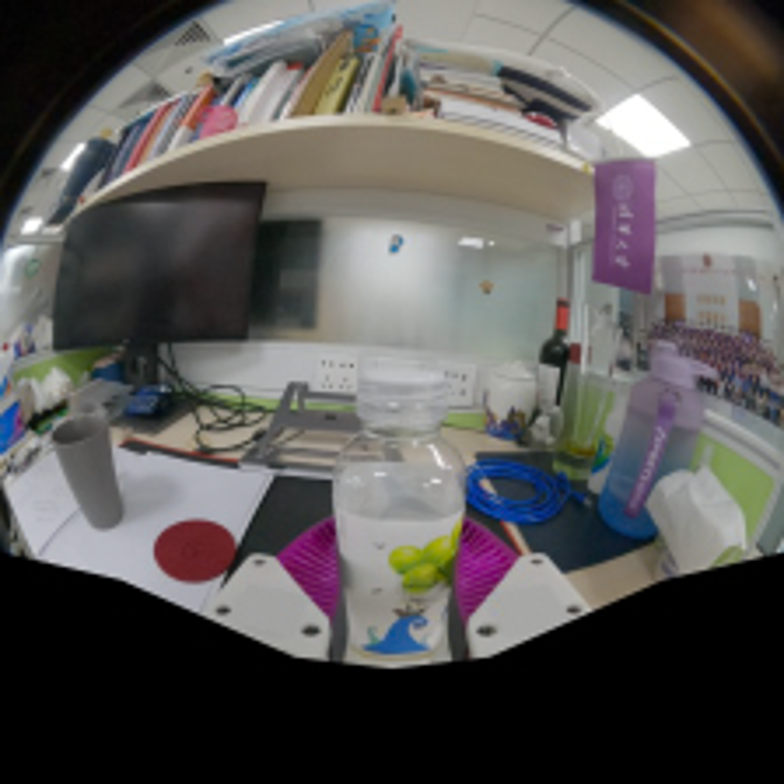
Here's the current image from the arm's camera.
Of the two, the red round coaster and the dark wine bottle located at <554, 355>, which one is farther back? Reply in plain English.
From the camera's viewpoint, the farther of the red round coaster and the dark wine bottle located at <554, 355> is the dark wine bottle.
